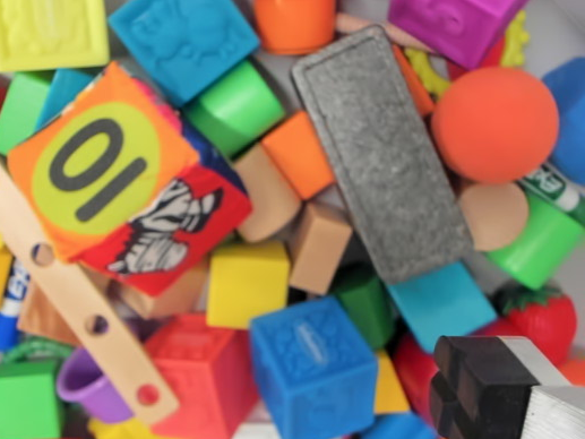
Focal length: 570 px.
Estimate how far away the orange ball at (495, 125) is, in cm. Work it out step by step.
True span: about 5.8 cm
Edge pixels: (495, 68), (495, 183)
Span in the image = 183 - 68 = 115 px
Depth = focal length * true span / span in the image = 570 * 5.8 / 115 = 28.7 cm
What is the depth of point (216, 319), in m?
0.337
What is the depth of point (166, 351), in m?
0.338
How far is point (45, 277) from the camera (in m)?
0.320
